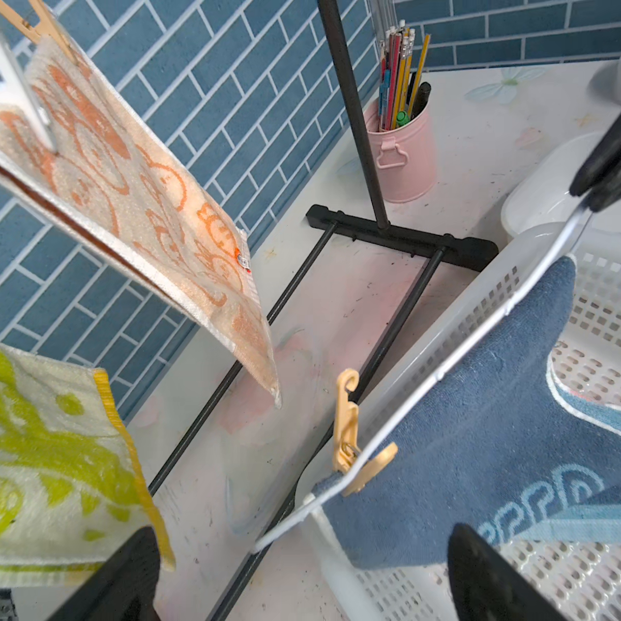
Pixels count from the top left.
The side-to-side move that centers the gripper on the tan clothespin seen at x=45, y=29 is 18.1cm to the left.
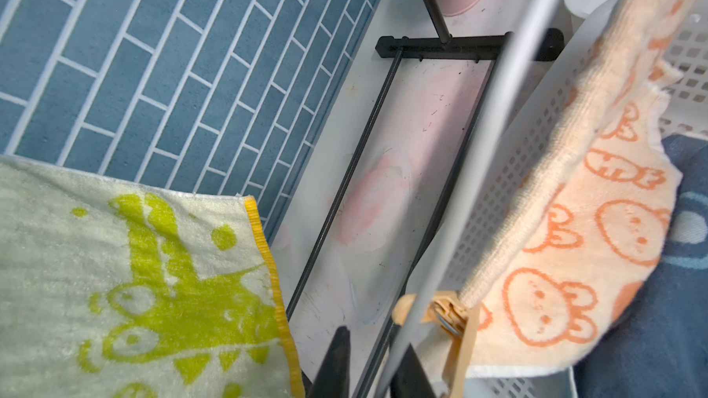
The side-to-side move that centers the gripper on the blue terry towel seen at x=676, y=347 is 20.3cm to the right.
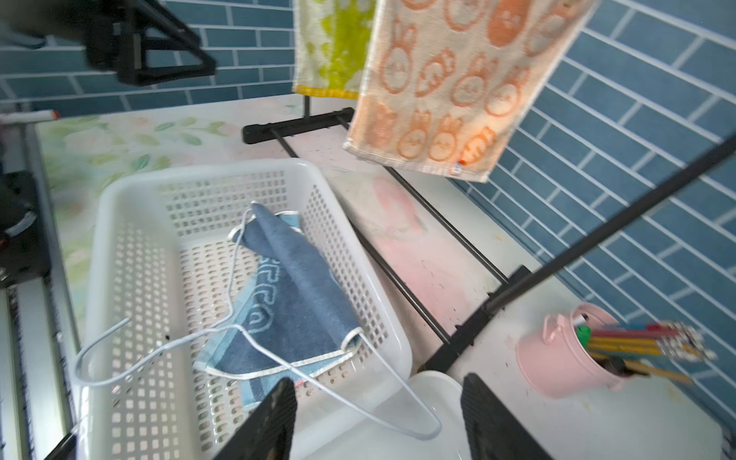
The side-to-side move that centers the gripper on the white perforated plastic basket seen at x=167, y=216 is 29.8cm to the left.
